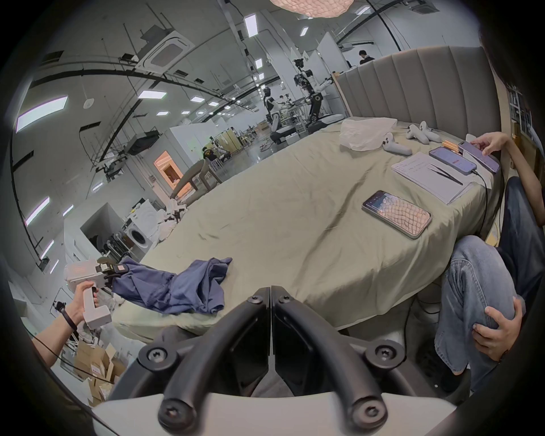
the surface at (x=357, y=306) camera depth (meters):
0.24
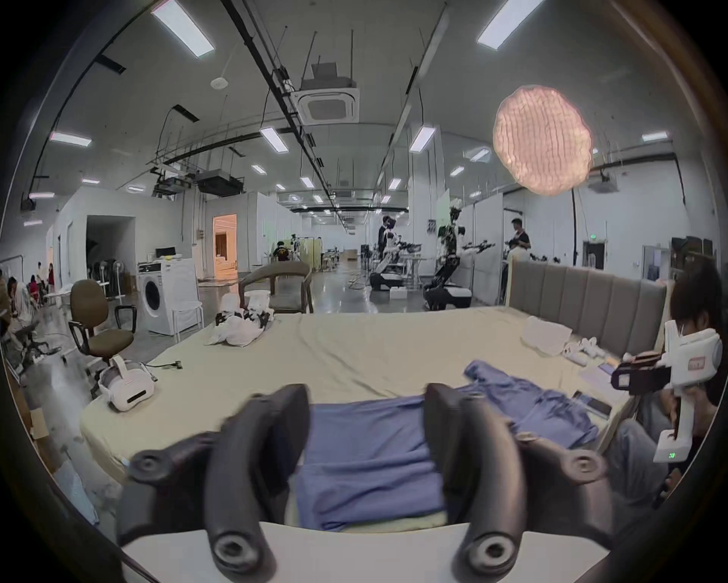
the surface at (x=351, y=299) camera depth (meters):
3.99
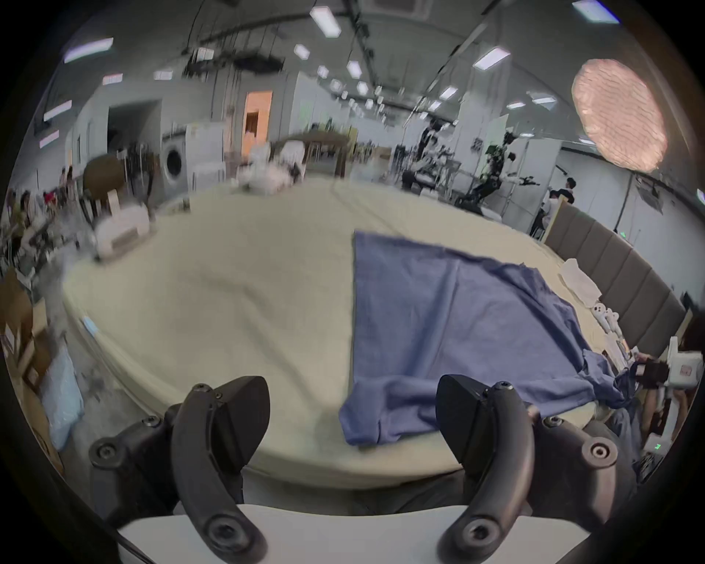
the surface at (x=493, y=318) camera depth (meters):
0.32
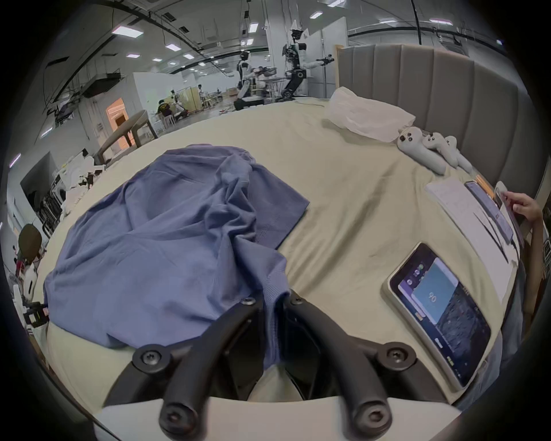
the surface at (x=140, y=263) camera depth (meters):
0.13
